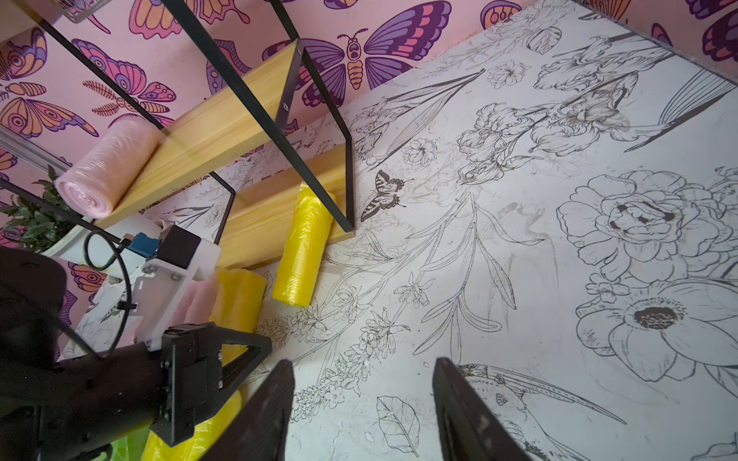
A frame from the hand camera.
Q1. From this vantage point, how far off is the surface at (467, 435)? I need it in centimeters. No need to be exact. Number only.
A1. 7

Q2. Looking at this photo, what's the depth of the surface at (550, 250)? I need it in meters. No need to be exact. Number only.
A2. 0.24

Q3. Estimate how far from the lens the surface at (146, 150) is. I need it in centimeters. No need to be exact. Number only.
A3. 36

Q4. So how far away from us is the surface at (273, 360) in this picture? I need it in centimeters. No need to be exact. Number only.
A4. 31

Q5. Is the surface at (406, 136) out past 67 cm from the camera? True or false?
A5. False.

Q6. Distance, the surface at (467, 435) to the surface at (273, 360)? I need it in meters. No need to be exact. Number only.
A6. 0.29

